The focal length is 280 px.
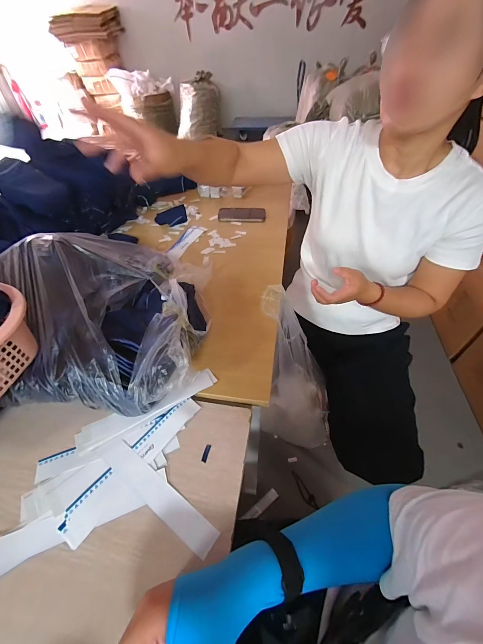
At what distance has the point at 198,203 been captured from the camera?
986 mm

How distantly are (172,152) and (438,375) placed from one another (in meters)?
1.48

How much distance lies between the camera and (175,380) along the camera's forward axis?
401mm

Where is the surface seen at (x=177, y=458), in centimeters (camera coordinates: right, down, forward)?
(-9.8, 20.9, 42.5)

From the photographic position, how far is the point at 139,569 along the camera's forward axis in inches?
13.48

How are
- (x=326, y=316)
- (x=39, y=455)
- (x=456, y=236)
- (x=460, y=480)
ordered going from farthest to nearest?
(x=460, y=480), (x=326, y=316), (x=456, y=236), (x=39, y=455)

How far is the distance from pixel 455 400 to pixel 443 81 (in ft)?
4.14

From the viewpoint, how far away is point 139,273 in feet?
1.85

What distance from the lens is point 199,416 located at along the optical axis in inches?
18.27

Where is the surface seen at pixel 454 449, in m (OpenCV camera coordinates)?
(0.872, 0.523, 1.137)

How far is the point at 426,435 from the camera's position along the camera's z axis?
46.33 inches

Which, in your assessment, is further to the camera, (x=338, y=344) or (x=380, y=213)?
(x=338, y=344)

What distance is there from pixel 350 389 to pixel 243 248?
49.0 cm

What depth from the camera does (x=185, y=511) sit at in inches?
14.86

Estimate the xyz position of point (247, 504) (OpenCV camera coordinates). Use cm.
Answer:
(2.4, 67.9, 103.1)

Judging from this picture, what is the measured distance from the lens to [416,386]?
4.183 ft

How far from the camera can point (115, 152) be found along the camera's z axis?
15.54 inches

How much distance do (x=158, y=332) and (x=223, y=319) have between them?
0.19 meters

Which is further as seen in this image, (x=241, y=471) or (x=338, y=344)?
(x=338, y=344)

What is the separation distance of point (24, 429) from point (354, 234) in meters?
0.73

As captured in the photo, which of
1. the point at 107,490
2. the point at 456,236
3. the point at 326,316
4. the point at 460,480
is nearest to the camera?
the point at 107,490

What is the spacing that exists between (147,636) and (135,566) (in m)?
0.10
